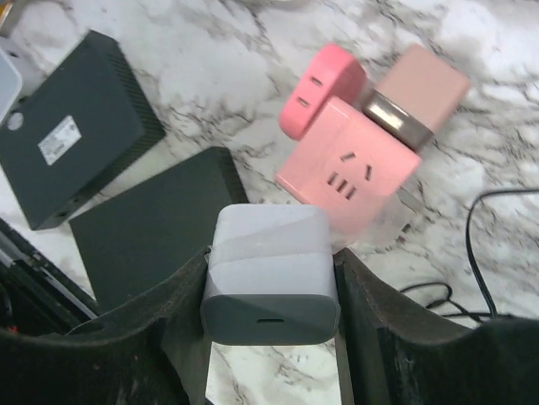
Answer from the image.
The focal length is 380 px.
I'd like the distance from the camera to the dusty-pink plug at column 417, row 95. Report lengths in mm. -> ~197 mm
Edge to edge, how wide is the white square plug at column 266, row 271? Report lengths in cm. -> ~3.9 cm
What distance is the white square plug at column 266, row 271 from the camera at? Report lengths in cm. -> ~11.3 cm
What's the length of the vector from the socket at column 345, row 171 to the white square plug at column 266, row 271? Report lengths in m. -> ~0.103 m
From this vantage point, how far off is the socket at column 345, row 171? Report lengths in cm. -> ~20.2 cm
